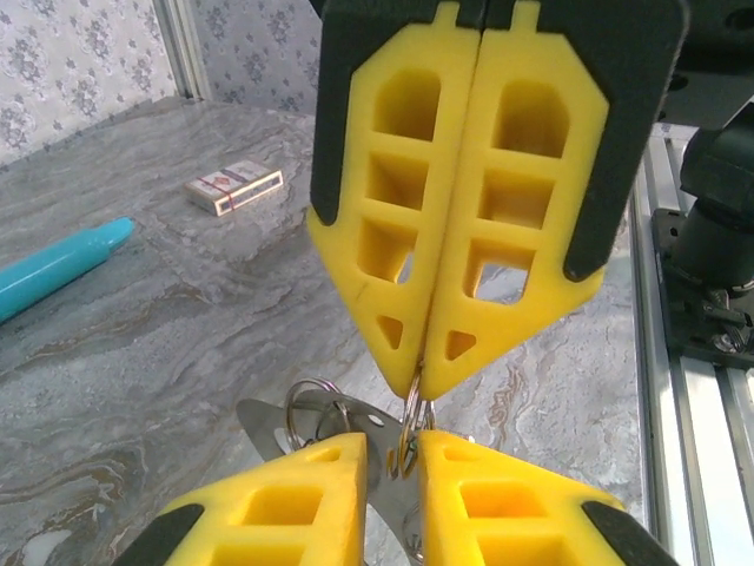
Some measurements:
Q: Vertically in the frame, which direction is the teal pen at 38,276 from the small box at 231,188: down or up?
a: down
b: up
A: a
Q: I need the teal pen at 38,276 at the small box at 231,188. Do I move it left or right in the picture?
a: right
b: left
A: a
